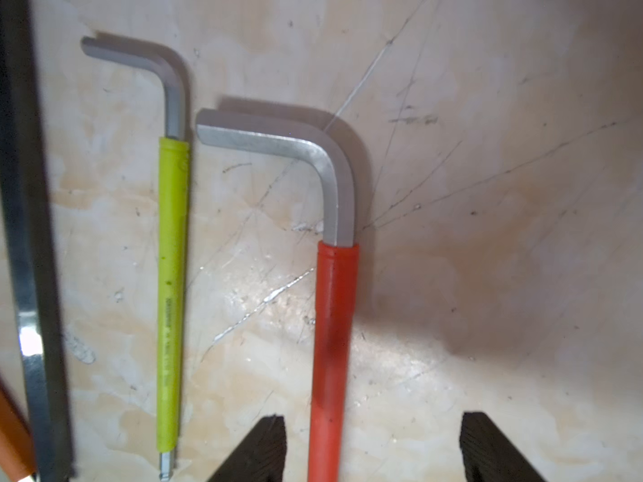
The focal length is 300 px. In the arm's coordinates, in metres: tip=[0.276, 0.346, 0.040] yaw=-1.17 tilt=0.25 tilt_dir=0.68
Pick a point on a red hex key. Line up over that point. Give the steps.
Red hex key: pixel (331, 352)
Where the gripper would land: (373, 385)
Error right in the picture ≈ -0.015 m
Error up in the picture ≈ 0.018 m
Picture right, in the arm's axes = (cos(yaw), sin(yaw)) = (cos(-1.17), sin(-1.17)) = (0.390, -0.921)
Picture up, in the arm's axes = (-sin(yaw), cos(yaw)) = (0.921, 0.390)
Move = error right × picture right + error up × picture up = -0.015 × (0.390, -0.921) + 0.018 × (0.921, 0.390) = (0.011, 0.021) m
New position = tip + move = (0.276, 0.346) + (0.011, 0.021) = (0.287, 0.367) m
Length of the move = √(0.011² + 0.021²) = 0.024 m
Lined up before moving (within 0.02 m)? 0.024 ≥ 0.02, so no
